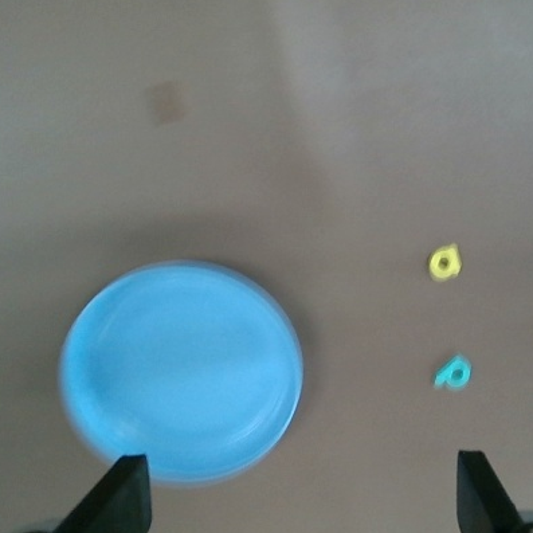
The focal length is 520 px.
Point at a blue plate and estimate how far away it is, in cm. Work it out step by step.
Location: (180, 364)
Edge pixels: (72, 326), (293, 414)
Size in the image = √((293 − 72)² + (414 − 326)²) = 238 px
Real size ≈ 19.7 cm
Distance from the camera = focal length × real size ÷ size in the image = 520 × 19.7 ÷ 238 = 43.0 cm
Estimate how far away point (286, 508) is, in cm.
50.8
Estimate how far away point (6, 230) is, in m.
0.42
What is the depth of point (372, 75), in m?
0.42
